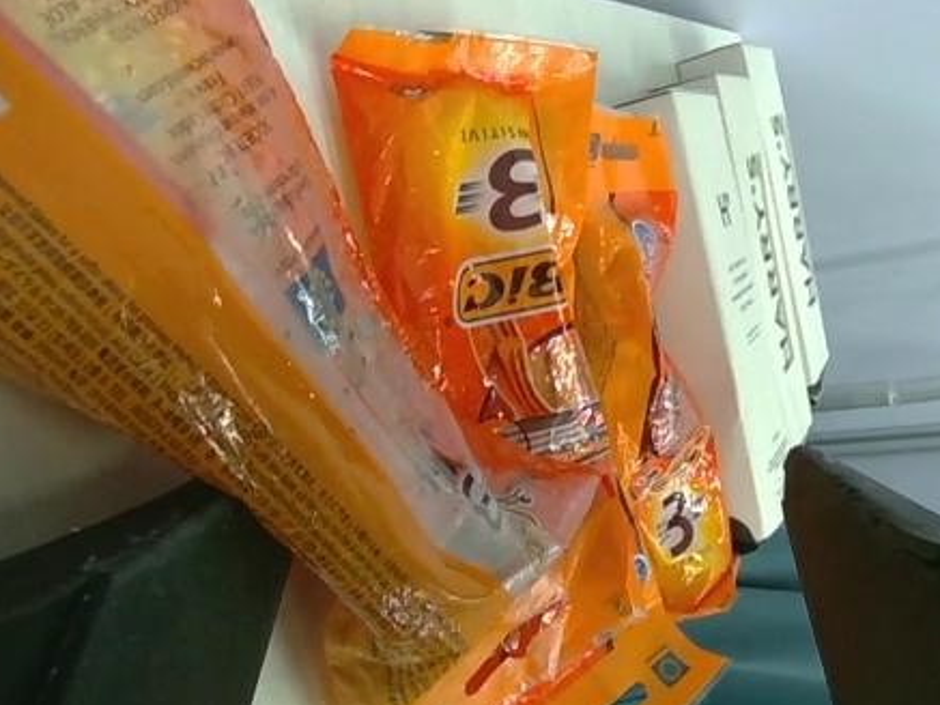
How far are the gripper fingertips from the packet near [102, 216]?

80 millimetres.

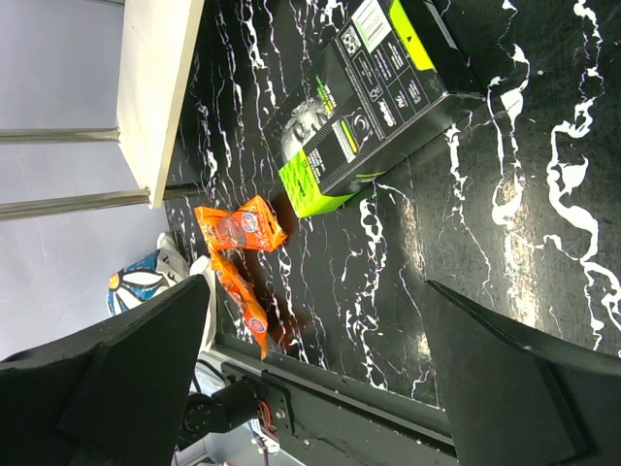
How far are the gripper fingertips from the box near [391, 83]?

176 millimetres.

